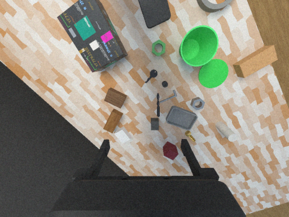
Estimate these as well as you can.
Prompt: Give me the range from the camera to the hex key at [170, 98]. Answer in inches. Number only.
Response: 16.4

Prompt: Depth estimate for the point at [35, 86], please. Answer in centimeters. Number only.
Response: 43.4

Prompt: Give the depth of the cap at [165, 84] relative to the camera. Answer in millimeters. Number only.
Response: 386

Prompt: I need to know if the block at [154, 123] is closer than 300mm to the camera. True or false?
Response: false

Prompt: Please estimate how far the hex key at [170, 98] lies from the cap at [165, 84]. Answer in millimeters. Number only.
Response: 58

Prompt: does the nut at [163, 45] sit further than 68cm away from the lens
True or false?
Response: false

